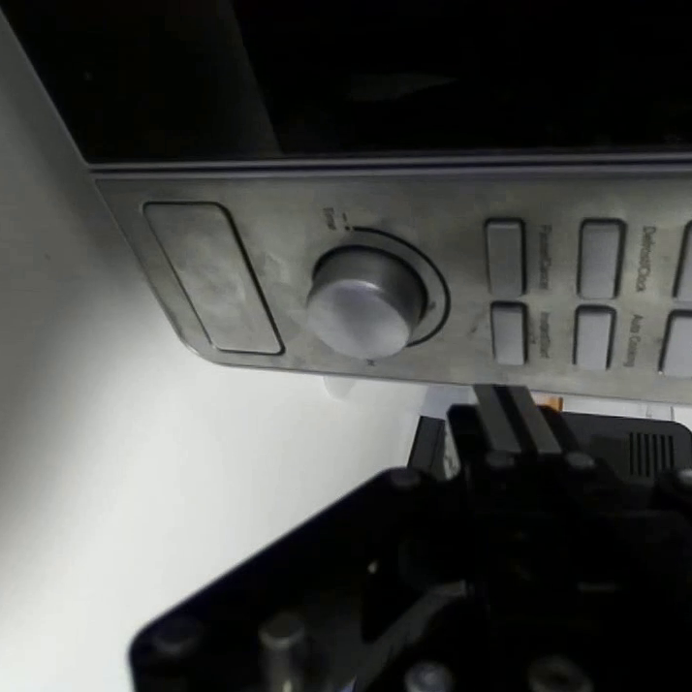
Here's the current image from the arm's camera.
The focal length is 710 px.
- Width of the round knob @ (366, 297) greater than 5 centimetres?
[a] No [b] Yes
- a
